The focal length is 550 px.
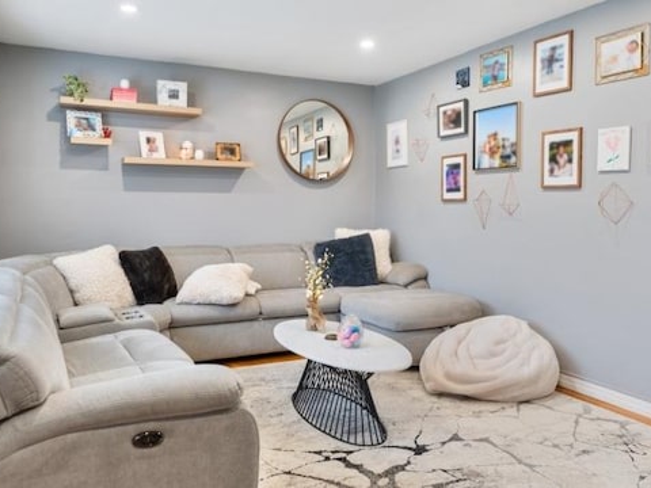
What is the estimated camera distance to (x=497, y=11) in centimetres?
348

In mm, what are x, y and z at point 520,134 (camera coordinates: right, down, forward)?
(1397, -784, 3940)

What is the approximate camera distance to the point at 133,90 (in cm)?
448

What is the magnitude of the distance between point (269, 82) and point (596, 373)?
3645mm

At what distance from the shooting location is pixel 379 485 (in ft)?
7.48

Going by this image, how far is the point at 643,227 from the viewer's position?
3136mm

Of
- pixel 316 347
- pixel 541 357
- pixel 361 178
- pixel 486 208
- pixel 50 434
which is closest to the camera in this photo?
pixel 50 434

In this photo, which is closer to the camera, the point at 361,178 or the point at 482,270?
the point at 482,270

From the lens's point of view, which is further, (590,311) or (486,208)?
(486,208)

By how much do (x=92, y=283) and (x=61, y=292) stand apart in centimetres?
28

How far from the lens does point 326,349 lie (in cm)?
288

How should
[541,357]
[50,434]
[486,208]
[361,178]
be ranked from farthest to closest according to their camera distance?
[361,178]
[486,208]
[541,357]
[50,434]

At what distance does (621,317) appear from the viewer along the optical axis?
3.26m

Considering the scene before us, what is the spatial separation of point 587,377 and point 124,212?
12.2ft

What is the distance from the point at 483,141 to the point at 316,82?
189 cm

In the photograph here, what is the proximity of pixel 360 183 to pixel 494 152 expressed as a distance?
1.75 m

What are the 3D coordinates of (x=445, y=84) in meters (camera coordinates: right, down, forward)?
(1.02, -1.35, 4.65)

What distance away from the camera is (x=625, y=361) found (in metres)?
3.25

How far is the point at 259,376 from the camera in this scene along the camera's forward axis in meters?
3.77

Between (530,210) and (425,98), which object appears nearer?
(530,210)

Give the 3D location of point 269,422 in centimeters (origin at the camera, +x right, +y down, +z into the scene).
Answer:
(-30, 96, 296)

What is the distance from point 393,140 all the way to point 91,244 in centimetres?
290

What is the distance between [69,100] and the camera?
425 centimetres
